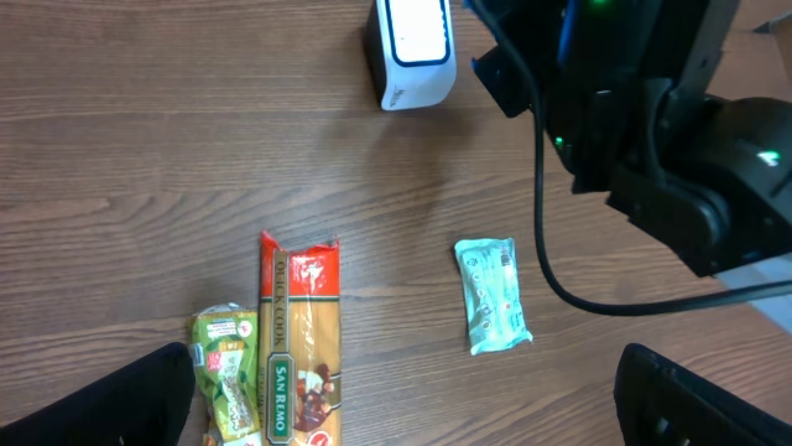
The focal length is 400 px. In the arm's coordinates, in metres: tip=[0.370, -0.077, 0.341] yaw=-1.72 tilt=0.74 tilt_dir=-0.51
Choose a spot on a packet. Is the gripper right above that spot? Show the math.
Packet: pixel (499, 332)
Where the gripper would land: (294, 328)
Gap right in the picture ≈ 0.237 m
Gap up in the picture ≈ -0.005 m
Picture right, in the arm's axes = (cos(yaw), sin(yaw)) = (cos(-1.72), sin(-1.72)) = (-0.149, -0.989)
Picture up, in the arm's axes = (-sin(yaw), cos(yaw)) = (0.989, -0.149)
Move = gap right * picture right + gap up * picture up = 0.237 * (-0.149, -0.989) + (-0.005) * (0.989, -0.149) = (-0.040, -0.234) m
Target = tip + move = (0.370, -0.077) + (-0.040, -0.234) = (0.330, -0.311) m
Length of the move = sqrt((-0.040)^2 + (-0.234)^2) = 0.237 m
Lined up (within 0.02 m)? 0.237 >= 0.02, so no
